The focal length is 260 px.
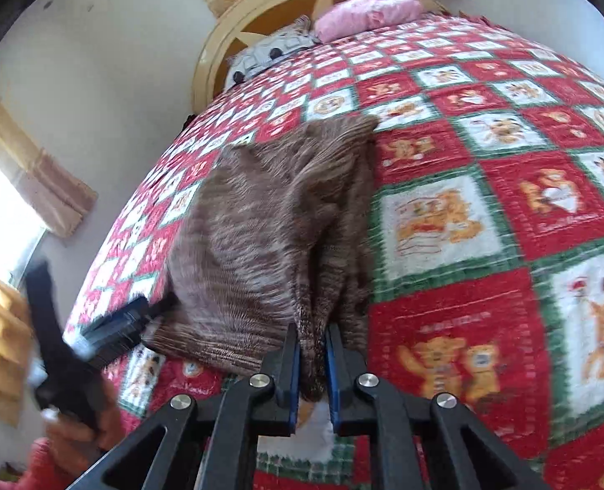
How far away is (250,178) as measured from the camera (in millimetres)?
230

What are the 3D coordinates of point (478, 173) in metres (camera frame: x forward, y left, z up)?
(0.146, -0.124, 0.054)

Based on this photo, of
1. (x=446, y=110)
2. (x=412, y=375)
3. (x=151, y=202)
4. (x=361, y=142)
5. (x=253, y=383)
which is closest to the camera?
(x=253, y=383)

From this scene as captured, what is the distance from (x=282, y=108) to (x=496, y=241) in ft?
1.547

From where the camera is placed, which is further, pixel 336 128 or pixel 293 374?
pixel 336 128

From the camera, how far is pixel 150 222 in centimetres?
45.8

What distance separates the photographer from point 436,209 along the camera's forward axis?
0.476 feet

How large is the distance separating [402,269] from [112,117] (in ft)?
7.429

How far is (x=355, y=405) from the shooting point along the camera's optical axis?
65 millimetres

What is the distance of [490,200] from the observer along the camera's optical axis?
12.7cm

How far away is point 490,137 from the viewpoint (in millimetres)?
164

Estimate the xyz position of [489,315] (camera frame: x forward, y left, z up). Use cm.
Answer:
(9.1, -8.6, -3.1)

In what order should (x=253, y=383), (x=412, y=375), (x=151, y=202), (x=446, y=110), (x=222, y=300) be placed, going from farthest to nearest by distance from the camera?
(x=151, y=202) > (x=446, y=110) > (x=222, y=300) > (x=412, y=375) > (x=253, y=383)

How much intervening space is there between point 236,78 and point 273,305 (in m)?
1.518

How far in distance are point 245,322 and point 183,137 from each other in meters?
1.067

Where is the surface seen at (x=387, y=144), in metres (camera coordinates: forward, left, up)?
(0.223, -0.080, 0.097)

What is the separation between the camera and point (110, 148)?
1.406 meters

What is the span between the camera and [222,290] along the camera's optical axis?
0.155 m

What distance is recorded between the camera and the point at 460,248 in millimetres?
119

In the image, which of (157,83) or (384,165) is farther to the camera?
(157,83)

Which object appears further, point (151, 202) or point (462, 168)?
point (151, 202)

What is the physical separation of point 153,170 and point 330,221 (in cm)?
101.4

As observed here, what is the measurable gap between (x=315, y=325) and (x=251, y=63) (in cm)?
149.7
